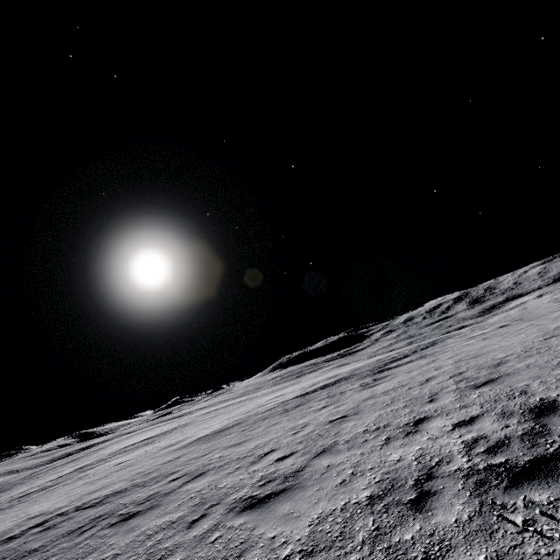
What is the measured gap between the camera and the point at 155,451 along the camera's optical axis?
17281mm

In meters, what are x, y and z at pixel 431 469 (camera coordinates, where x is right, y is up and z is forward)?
(2.17, -2.71, 4.00)

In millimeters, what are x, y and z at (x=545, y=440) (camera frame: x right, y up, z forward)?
(3503, -2118, 3693)

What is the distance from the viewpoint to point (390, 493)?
150 inches

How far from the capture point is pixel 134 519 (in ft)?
21.3

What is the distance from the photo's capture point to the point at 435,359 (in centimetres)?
1314

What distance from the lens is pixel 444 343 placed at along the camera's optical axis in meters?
19.0

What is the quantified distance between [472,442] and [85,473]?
24737mm

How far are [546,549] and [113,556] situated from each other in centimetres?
656

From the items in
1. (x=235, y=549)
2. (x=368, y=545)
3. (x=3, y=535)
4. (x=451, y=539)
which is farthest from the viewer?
(x=3, y=535)

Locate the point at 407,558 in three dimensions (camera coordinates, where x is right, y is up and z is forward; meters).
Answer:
(1.24, -2.71, 2.72)

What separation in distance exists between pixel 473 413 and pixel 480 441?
1.27 meters

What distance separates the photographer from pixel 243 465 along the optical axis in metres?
7.48

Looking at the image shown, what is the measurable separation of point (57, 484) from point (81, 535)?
18.6m

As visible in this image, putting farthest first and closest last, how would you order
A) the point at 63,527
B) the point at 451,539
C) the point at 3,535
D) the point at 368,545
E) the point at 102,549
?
the point at 3,535 → the point at 63,527 → the point at 102,549 → the point at 368,545 → the point at 451,539

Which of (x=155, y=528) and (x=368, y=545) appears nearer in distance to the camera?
(x=368, y=545)

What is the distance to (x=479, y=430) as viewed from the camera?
463cm

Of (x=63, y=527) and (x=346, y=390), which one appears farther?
(x=346, y=390)

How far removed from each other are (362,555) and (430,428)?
3.17 m

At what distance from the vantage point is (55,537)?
734 cm

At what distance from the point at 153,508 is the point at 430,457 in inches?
253

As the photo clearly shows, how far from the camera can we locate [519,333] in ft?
38.8

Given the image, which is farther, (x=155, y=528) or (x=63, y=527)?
(x=63, y=527)
